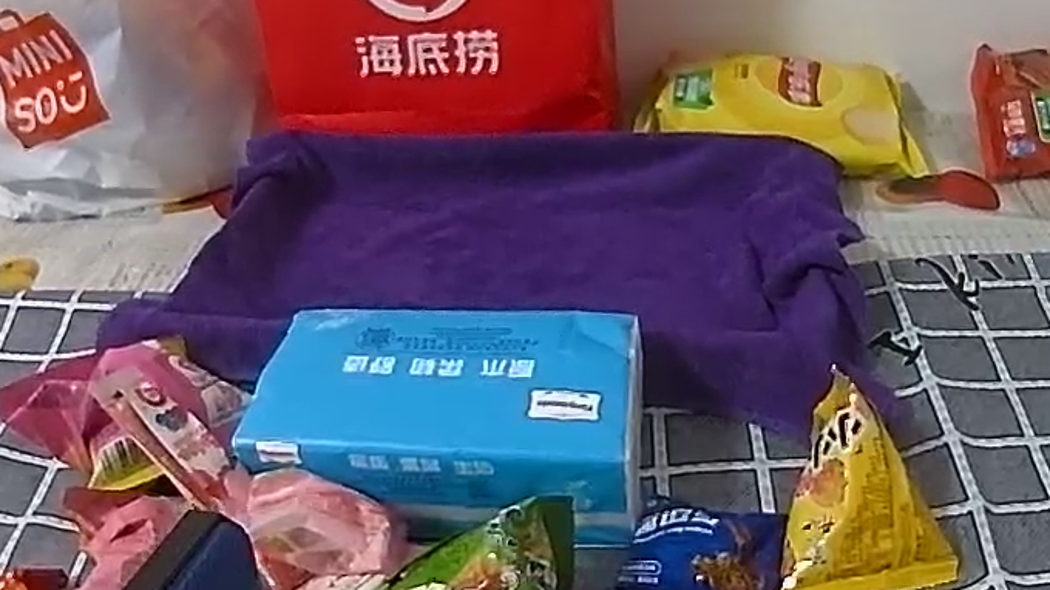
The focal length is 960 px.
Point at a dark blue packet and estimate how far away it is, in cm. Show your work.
Pixel: (695, 555)
Edges: (628, 546), (780, 565)
Size in the image = √((780 - 628)² + (565 - 546)²) = 153 px
Actual size ≈ 5.8 cm
Depth = focal length × actual size / size in the image = 960 × 5.8 / 153 = 36.4 cm
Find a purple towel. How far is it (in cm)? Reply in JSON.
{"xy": [720, 241], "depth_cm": 54.4}
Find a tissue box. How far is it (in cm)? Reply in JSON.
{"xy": [454, 416], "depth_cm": 34.8}
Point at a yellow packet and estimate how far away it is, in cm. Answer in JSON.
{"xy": [857, 527], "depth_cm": 33.4}
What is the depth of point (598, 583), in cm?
35.1
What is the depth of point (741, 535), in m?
0.353
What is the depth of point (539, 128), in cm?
60.3
